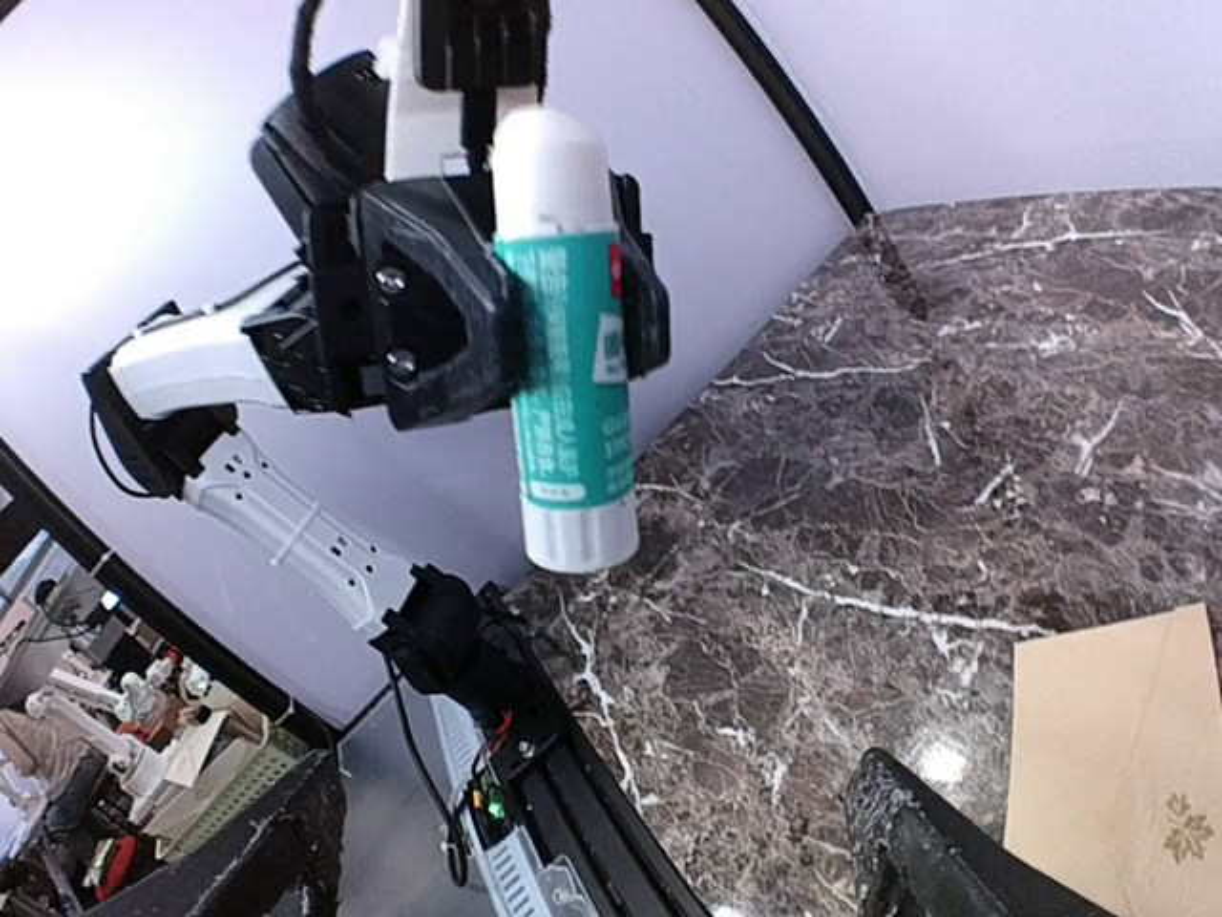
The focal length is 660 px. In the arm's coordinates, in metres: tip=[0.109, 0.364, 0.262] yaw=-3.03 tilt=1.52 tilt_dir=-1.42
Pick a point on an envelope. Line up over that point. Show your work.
Envelope: at (1117, 705)
Where the gripper would land: below the picture
Gap right in the picture: about 0.123 m
Gap up in the picture: about 0.084 m
Picture right, in the arm's axes = (cos(yaw), sin(yaw)) = (cos(-3.03), sin(-3.03)) = (-0.994, -0.111)
Picture up, in the arm's axes = (-sin(yaw), cos(yaw)) = (0.111, -0.994)
Move = gap right * picture right + gap up * picture up = 0.123 * (-0.994, -0.111) + 0.084 * (0.111, -0.994) = (-0.113, -0.097) m
Goal = tip + move = (0.109, 0.364) + (-0.113, -0.097) = (-0.004, 0.267) m
Distance to move = sqrt((-0.113)^2 + (-0.097)^2) = 0.149 m
Already lined up (within 0.02 m)? 0.149 >= 0.02, so no
